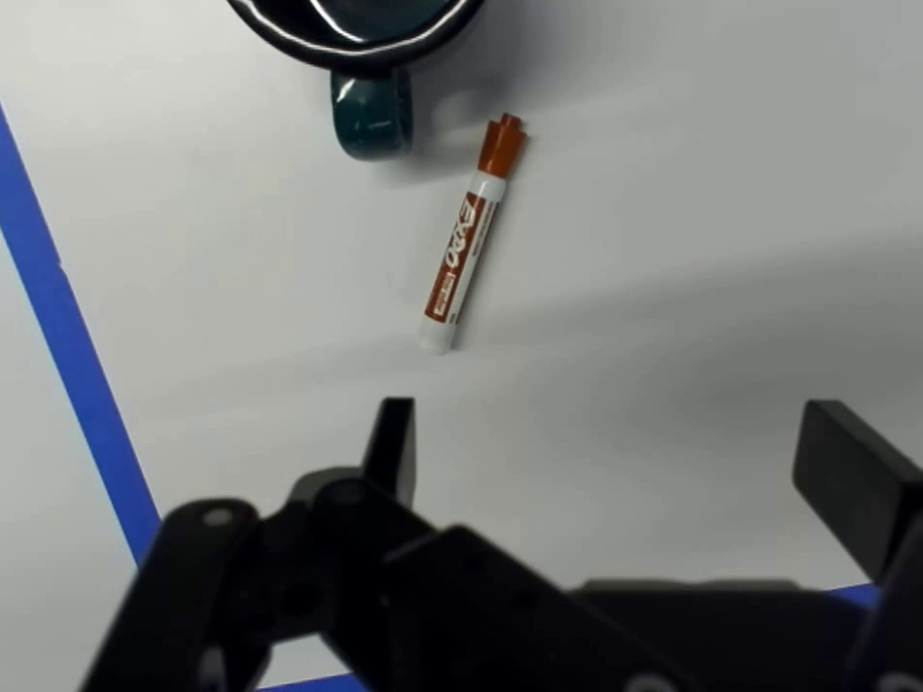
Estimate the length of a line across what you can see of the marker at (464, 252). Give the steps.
Actual span ≈ 12.5 cm
Edges: (429, 350), (513, 116)
Span in the image = sqrt((513 - 429)^2 + (350 - 116)^2) = 249 px
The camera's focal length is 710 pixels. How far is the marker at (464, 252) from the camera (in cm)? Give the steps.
Depth = focal length * actual span / span in the image = 710 * 12.5 / 249 = 35.6 cm
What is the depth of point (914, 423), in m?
0.39
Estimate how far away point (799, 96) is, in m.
0.34
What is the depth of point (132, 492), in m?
0.41
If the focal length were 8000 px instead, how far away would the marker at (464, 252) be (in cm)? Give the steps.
Depth = focal length * actual span / span in the image = 8000 * 12.5 / 249 = 401.6 cm
